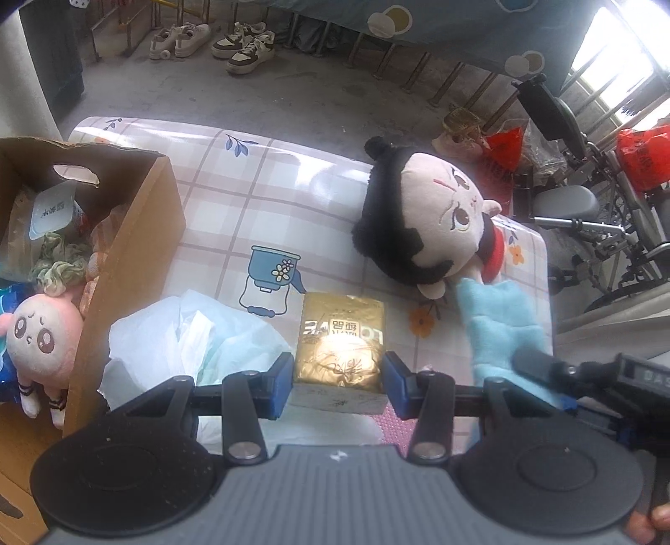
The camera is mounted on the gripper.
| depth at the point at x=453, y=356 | 33.3 cm |
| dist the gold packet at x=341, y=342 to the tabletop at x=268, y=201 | 24.3 cm |
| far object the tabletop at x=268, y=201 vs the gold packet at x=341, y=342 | the tabletop |
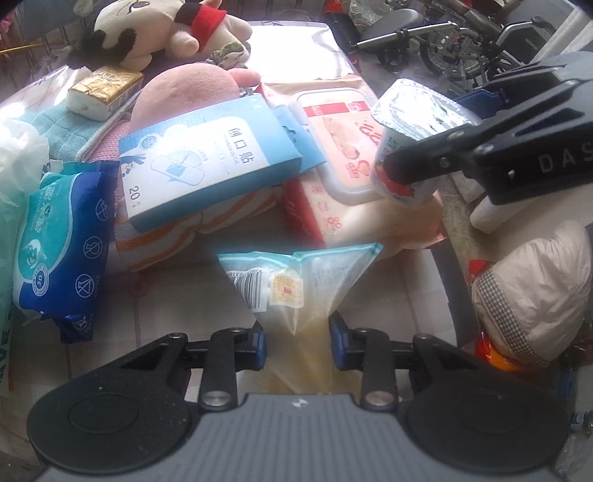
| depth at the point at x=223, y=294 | 25.9 cm |
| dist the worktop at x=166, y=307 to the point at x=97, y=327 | 8.5 cm |
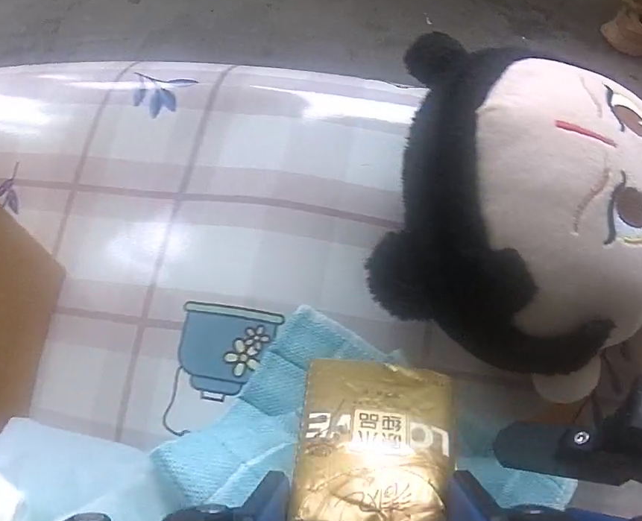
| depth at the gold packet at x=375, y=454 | 13.5 cm |
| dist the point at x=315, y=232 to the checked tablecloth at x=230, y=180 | 5.8 cm |
